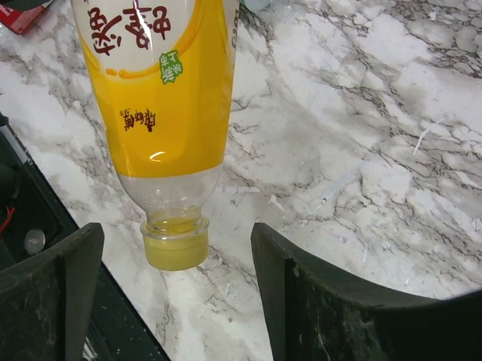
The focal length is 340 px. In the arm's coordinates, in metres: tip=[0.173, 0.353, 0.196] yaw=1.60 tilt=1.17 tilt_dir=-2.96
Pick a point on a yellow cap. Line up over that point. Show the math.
Yellow cap: pixel (175, 255)
Spot straight below the gripper: (175, 229)
Gap right in the picture ~ 0.002 m
Gap up in the picture ~ -0.012 m
Picture right, in the arm's axes = (cos(yaw), sin(yaw)) = (cos(1.60), sin(1.60)) = (-0.029, 1.000)
Picture up, in the arm's axes = (-sin(yaw), cos(yaw)) = (-1.000, -0.029)
Move = gap right * picture right + gap up * picture up = 0.002 * (-0.029, 1.000) + (-0.012) * (-1.000, -0.029) = (0.012, 0.002) m
Goal = tip + move = (0.173, 0.353) + (0.012, 0.002) = (0.185, 0.355) m
Distance to move = sqrt(0.012**2 + 0.002**2) = 0.012 m
Lined up before the move (within 0.02 m)? 0.012 < 0.02, so yes
